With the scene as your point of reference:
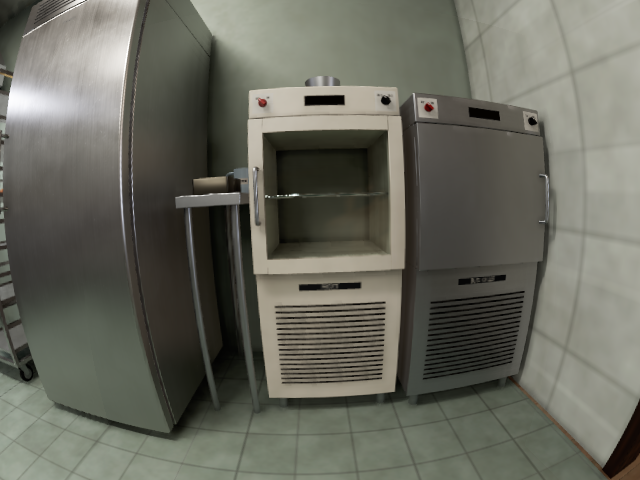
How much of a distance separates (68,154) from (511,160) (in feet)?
5.100

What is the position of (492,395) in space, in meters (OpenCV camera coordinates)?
(0.778, 0.702, 1.087)

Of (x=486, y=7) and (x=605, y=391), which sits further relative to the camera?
(x=486, y=7)

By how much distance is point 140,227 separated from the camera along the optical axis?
0.875 meters

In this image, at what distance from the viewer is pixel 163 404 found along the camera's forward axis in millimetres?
885

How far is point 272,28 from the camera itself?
1.430m

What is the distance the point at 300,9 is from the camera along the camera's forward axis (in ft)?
4.639

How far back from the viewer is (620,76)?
19.47 inches

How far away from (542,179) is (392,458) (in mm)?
1171

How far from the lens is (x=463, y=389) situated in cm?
117.7

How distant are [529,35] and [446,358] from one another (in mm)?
1422

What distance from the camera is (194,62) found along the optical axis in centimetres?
123.4

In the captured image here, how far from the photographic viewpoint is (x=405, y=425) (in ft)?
3.286

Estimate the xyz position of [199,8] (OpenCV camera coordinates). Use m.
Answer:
(-0.749, -1.439, 1.391)

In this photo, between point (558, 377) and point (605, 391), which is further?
point (558, 377)

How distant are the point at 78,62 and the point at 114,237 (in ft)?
2.164

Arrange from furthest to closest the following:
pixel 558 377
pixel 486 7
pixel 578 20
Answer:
pixel 486 7
pixel 558 377
pixel 578 20

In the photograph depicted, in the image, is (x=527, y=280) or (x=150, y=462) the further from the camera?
(x=527, y=280)

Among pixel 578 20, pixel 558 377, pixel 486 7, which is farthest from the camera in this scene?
pixel 486 7

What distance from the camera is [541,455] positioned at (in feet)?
2.189

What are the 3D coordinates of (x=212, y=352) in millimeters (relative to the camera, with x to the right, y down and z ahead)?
(-575, 602, 1474)

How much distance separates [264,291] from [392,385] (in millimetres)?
647

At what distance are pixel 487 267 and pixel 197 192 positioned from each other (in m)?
1.098
